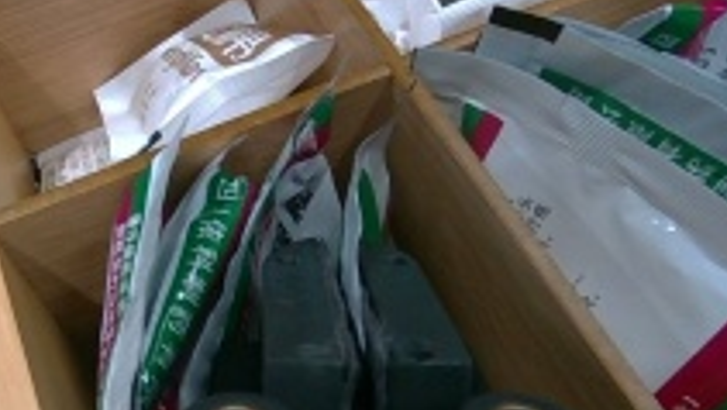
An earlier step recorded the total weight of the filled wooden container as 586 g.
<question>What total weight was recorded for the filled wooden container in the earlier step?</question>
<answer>586 g</answer>
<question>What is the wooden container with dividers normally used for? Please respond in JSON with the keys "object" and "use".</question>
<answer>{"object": "wooden container with dividers", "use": "storing and organising small items in separate compartments"}</answer>
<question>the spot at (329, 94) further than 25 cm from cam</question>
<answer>No</answer>
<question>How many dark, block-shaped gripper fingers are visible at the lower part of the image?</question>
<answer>There are two dark, block-shaped gripper fingers visible.</answer>
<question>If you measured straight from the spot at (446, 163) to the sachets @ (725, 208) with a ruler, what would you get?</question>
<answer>3.7 cm</answer>
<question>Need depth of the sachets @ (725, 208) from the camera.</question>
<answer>10.7 cm</answer>
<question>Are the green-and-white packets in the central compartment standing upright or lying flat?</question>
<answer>The packets in the central compartment are standing upright.</answer>
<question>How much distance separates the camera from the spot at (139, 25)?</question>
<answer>17.6 cm</answer>
